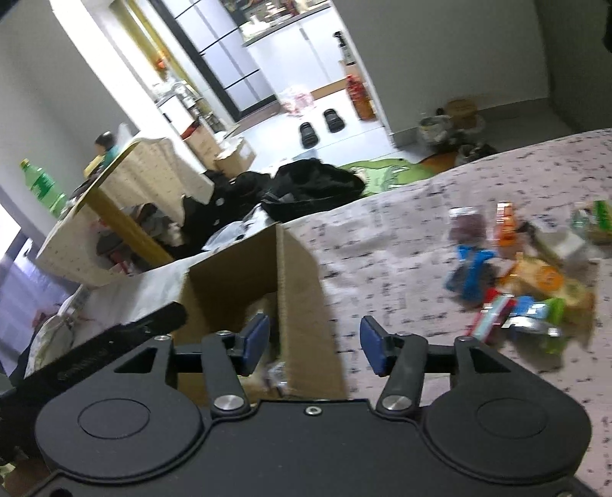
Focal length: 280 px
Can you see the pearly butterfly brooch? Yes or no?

no

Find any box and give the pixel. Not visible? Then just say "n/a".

298,283

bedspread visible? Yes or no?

yes

